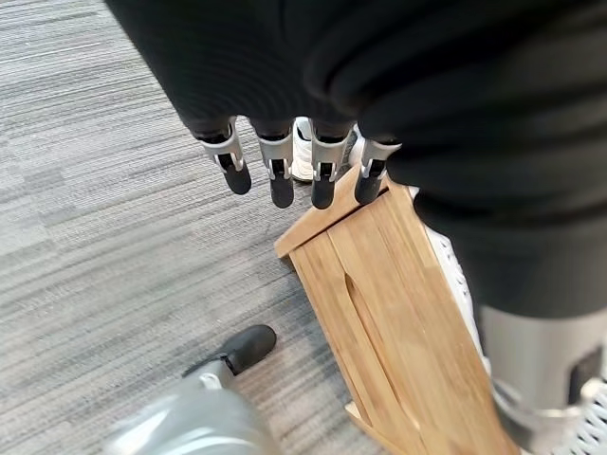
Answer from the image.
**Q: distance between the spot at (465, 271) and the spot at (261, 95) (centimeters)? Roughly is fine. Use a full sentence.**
The straight-line distance between the spot at (465, 271) and the spot at (261, 95) is 6 cm.

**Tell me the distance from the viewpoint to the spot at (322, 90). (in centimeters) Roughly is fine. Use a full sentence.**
Seen from the camera, the spot at (322, 90) lies at a depth of 6 cm.

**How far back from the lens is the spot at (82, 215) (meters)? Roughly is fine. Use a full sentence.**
From the viewpoint of this photo, the spot at (82, 215) is 0.54 m away.

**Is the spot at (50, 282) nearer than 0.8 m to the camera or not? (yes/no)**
yes

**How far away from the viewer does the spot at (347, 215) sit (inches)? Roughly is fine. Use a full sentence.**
From the viewpoint of this photo, the spot at (347, 215) is 13 in away.

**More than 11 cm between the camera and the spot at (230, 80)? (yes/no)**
no

